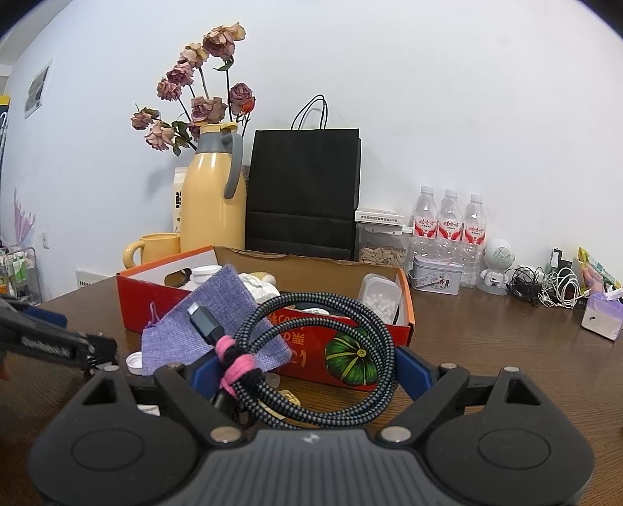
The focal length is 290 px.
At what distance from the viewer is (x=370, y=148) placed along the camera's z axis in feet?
2.154

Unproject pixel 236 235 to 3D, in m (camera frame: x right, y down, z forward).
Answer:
(-0.153, -0.091, 0.563)

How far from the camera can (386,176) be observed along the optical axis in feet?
2.184

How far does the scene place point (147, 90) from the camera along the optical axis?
743 mm

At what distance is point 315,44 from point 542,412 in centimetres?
88.8

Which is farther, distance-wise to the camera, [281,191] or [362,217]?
[281,191]

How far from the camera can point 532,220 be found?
0.590 m

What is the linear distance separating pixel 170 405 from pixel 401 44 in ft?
2.862

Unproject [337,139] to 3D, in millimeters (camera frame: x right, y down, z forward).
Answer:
(53, -302, 564)

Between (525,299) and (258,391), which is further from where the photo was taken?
(525,299)

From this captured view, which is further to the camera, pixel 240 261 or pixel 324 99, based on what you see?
pixel 324 99

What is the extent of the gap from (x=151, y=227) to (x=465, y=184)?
3.144ft

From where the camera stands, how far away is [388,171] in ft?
2.168

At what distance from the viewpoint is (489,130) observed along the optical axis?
565 mm

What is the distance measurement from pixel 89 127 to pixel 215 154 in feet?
3.082

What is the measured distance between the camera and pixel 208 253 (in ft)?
1.575

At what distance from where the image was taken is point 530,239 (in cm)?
60.4

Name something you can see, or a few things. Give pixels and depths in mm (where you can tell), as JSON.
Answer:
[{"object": "box", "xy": [156, 296], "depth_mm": 272}, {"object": "coiled braided cable", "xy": [319, 301]}]
